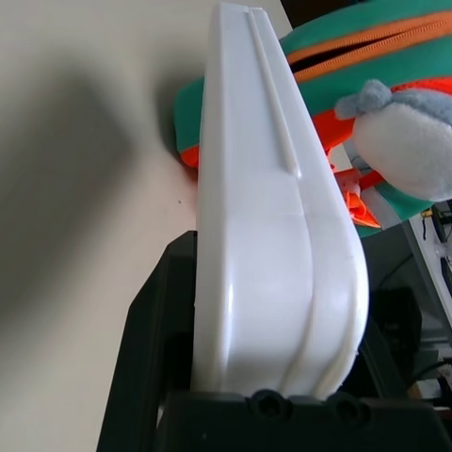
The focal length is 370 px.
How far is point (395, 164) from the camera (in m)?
0.246
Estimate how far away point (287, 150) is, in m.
0.095
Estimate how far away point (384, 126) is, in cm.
24.0
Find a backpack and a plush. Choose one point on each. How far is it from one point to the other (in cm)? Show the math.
Backpack: at (444, 46), depth ≈ 24.7 cm
Plush: at (436, 146), depth ≈ 22.6 cm
Offset in the image plane ≈ 7.4 cm
Depth offset = 24.7 - 22.6 = 2.1 cm
Straight-line distance = √(offset in the image plane² + depth offset²) = √(7.4² + 2.1²) = 7.7 cm
